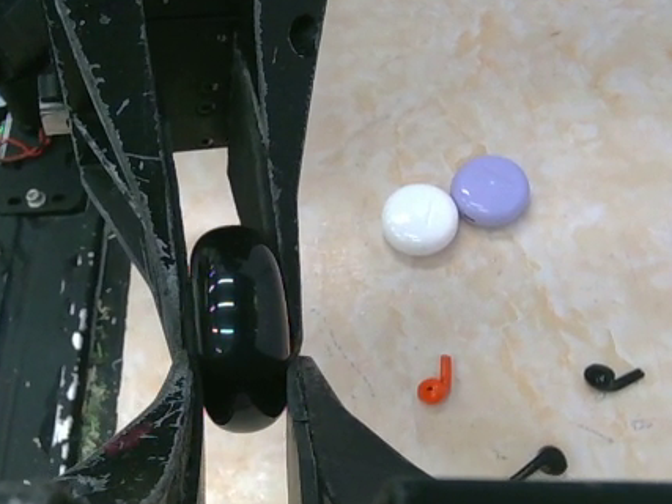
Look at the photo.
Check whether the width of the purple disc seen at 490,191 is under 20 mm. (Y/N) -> N
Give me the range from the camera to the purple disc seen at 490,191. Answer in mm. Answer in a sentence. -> Its depth is about 392 mm.
